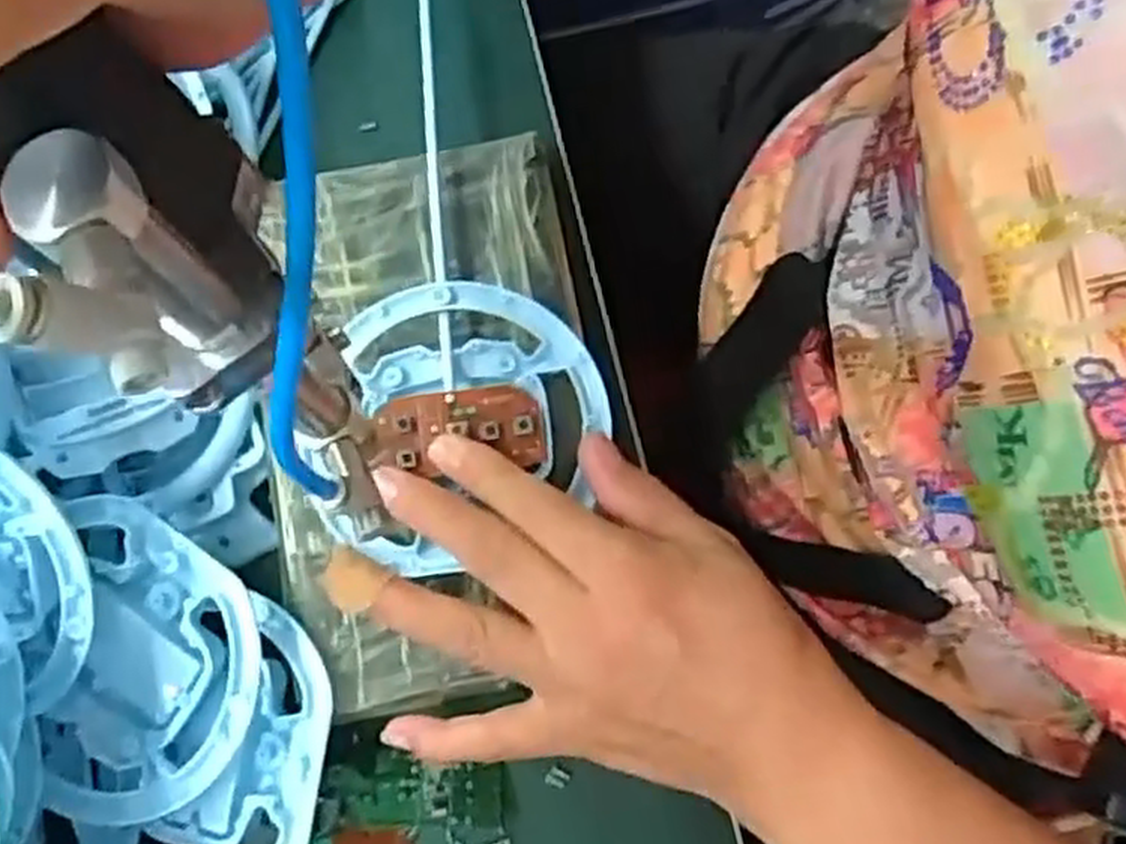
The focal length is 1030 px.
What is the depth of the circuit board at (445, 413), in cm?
36.0
